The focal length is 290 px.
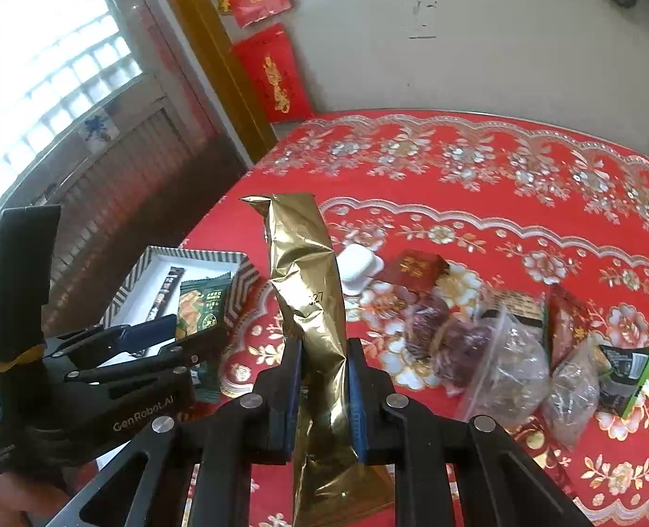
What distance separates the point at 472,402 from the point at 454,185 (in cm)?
26.7

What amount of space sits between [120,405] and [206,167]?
70.8cm

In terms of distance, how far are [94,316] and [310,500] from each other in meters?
0.65

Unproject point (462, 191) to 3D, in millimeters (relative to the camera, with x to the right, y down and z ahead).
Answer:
(170, -90, 322)

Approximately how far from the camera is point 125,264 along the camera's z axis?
21.45 inches

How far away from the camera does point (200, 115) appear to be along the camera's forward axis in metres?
0.62

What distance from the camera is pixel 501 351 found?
0.524ft

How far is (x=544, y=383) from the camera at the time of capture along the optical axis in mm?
136

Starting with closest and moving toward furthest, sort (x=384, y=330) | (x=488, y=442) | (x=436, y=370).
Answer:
(x=488, y=442)
(x=436, y=370)
(x=384, y=330)

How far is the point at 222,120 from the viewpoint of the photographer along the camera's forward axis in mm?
662

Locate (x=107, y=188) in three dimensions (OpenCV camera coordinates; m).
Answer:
(-0.458, -0.167, 0.471)

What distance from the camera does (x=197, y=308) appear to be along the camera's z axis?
0.653ft

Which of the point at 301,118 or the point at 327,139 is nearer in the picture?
the point at 327,139

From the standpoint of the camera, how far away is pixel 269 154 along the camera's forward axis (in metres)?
0.55

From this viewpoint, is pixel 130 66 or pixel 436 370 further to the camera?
pixel 130 66

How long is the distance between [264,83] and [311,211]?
66.1 cm

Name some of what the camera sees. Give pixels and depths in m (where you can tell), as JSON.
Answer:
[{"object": "red packet", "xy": [418, 264], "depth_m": 0.234}, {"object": "green-edged packet", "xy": [626, 374]}, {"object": "green packet", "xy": [197, 309], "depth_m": 0.198}, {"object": "long gold foil packet", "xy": [308, 277], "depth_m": 0.129}]

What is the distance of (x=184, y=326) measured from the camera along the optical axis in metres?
0.20
